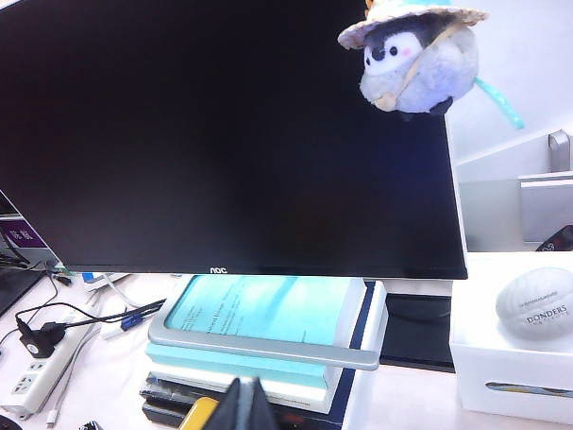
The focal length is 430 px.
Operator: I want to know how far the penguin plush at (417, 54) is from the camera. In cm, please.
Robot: 21.0 cm.
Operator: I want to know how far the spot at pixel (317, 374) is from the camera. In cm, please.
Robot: 45.4 cm.
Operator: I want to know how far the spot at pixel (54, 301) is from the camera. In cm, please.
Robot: 91.4 cm.
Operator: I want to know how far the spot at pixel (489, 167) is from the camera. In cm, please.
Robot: 54.8 cm.
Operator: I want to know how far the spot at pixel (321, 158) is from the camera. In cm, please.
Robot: 34.1 cm.
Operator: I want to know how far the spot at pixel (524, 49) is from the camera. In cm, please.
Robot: 48.4 cm.
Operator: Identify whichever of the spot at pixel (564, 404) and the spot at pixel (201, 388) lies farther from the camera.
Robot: The spot at pixel (201, 388).
